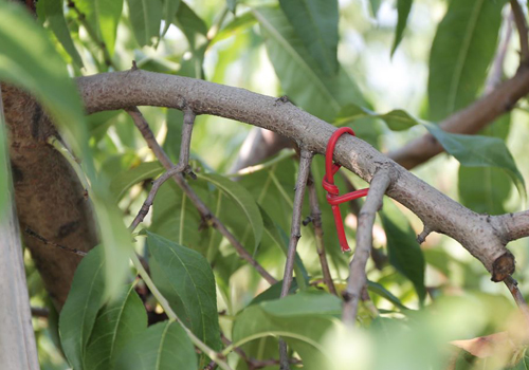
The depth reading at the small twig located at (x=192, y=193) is 0.578 m.
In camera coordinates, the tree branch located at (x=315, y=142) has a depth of 0.465 m.
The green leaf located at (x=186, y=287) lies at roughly 0.473 m from the camera.
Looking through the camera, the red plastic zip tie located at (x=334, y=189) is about 0.471 m away.
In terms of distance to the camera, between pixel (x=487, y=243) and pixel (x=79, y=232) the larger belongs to pixel (x=79, y=232).
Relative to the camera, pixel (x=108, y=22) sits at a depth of 0.574 m.
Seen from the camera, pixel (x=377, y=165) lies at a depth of 0.433 m.
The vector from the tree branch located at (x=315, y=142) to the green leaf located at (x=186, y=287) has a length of 0.091 m.
